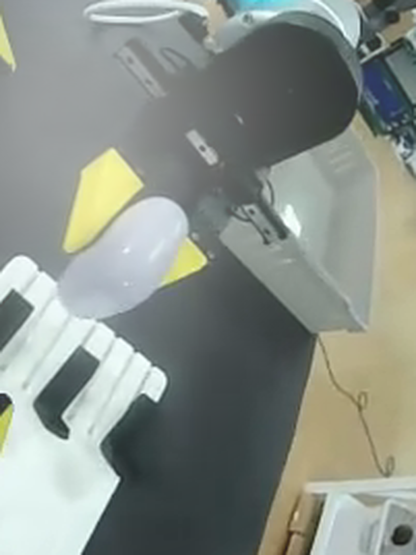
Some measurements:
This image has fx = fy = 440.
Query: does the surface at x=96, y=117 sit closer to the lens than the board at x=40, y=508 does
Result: no
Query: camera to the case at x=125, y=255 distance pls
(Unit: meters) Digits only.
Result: 0.148
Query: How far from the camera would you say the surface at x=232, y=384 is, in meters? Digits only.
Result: 0.418
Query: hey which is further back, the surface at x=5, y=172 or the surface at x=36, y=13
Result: surface at x=36, y=13
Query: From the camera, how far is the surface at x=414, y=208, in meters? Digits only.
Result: 3.806
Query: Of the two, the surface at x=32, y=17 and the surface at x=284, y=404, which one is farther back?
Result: surface at x=284, y=404
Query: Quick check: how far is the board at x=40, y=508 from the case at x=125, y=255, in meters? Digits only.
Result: 0.209
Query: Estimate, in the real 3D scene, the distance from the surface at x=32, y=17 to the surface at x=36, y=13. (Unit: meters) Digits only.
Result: 0.011
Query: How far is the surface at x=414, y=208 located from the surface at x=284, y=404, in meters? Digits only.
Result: 3.918
